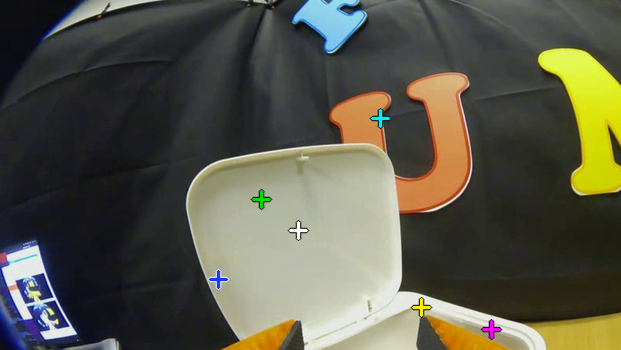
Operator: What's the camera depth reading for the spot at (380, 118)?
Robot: 0.483 m.
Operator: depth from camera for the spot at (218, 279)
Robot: 0.159 m.
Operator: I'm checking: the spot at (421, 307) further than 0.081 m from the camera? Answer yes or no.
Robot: Yes.
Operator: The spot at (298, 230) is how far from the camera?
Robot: 0.192 m.
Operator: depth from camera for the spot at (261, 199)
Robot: 0.181 m.
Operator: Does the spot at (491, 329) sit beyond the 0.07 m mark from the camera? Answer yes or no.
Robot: Yes.
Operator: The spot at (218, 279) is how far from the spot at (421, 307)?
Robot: 0.195 m.
